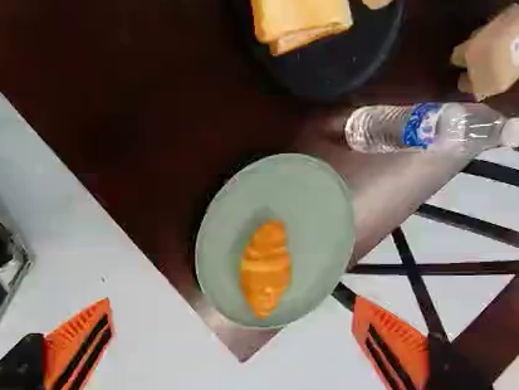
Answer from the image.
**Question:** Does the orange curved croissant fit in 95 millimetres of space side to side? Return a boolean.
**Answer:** true

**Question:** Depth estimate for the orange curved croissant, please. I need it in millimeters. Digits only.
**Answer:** 398

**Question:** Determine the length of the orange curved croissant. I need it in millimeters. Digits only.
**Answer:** 135

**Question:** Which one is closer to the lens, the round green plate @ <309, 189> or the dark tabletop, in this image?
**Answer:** dark tabletop

